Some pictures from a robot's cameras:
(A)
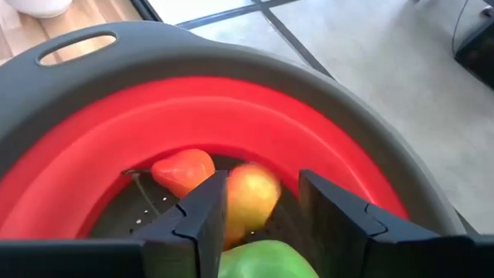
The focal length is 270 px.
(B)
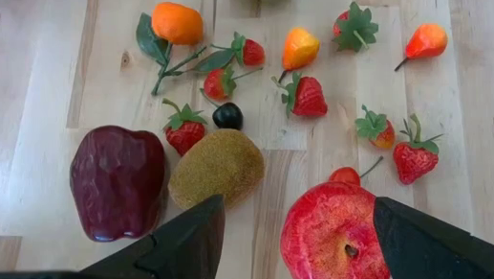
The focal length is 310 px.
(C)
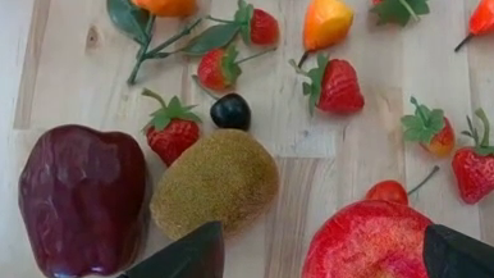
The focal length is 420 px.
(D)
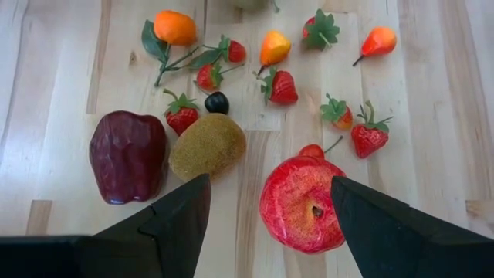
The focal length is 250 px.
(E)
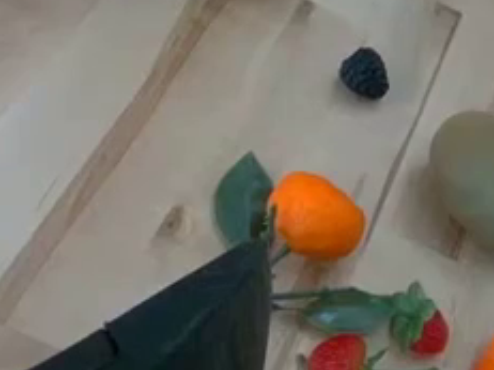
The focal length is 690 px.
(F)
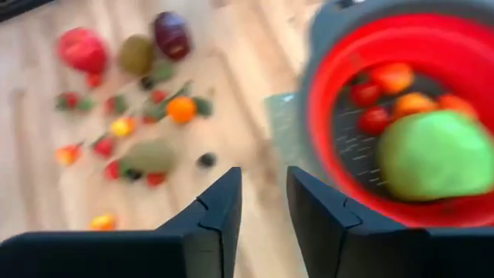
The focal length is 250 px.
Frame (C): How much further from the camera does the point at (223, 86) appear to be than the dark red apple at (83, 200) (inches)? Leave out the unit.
2.3
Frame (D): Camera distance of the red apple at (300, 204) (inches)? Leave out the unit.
7.2
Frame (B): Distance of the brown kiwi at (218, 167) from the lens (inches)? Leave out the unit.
8.4
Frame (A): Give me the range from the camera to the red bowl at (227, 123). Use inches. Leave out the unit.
6.2
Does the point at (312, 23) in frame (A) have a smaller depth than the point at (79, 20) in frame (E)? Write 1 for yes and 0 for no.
0
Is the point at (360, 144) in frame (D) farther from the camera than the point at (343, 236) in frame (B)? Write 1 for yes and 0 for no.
1
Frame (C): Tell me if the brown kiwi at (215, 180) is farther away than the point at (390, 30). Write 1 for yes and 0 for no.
0
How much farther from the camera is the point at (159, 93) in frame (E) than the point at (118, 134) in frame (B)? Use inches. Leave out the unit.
5.0
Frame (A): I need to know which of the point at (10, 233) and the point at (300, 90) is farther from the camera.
point at (300, 90)
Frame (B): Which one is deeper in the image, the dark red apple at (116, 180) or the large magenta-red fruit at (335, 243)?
dark red apple
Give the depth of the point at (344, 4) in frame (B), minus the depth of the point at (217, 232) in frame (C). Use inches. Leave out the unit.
7.5
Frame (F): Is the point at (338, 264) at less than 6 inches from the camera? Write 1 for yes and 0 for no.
1
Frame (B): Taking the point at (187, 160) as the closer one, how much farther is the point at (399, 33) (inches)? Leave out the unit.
2.2
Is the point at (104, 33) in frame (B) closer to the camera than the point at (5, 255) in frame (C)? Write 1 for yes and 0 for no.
0
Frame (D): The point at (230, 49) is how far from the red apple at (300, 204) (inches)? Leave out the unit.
6.9
